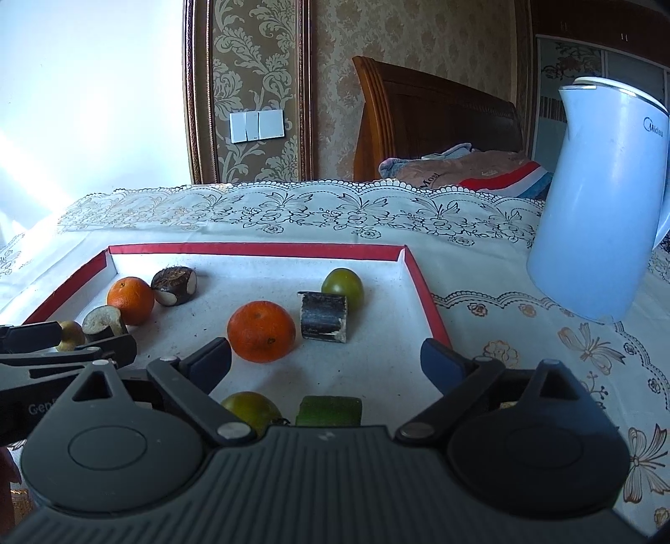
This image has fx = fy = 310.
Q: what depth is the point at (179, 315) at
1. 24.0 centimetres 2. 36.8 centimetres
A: 1
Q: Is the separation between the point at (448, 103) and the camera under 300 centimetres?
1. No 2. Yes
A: 2
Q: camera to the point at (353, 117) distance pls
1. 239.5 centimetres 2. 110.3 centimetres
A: 2
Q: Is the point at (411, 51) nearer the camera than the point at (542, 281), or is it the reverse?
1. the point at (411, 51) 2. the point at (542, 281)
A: 2
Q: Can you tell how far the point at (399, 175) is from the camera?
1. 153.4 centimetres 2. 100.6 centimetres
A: 2
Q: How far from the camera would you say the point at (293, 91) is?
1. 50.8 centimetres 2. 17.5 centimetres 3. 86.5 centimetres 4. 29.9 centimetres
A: 3
